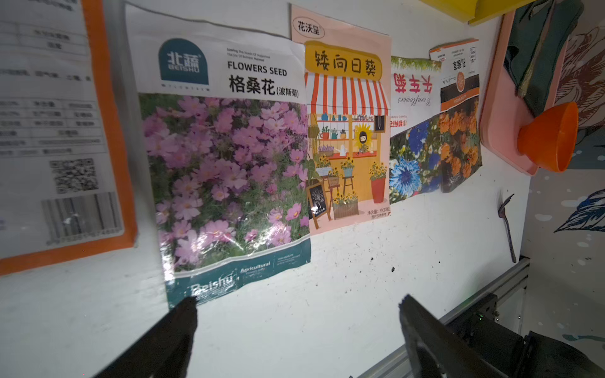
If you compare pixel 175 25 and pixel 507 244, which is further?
pixel 507 244

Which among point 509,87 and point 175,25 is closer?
point 175,25

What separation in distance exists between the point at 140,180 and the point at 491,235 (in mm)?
546

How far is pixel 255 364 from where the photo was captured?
18.3cm

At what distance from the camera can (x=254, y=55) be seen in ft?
0.482

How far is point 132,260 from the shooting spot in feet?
0.425

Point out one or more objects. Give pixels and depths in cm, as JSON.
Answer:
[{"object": "sunflower-shop bag", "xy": [346, 131], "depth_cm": 19.8}, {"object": "fork", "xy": [507, 222], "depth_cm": 42.5}, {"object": "pink-flower bag", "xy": [225, 170], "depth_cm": 14.7}]

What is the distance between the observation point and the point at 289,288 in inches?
7.55

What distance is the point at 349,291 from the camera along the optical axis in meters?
0.230

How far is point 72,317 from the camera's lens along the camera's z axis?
0.119m

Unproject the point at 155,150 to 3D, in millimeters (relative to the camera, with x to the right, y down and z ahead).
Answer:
(-84, -19, 125)

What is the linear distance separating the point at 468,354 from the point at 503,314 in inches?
25.20

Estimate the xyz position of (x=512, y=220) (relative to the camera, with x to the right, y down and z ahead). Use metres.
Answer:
(0.455, 0.071, 0.451)

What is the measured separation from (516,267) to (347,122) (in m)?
0.610

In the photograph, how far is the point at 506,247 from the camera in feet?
1.487

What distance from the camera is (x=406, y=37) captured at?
0.228 meters

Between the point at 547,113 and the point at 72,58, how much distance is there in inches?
23.78

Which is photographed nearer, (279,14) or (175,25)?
(175,25)
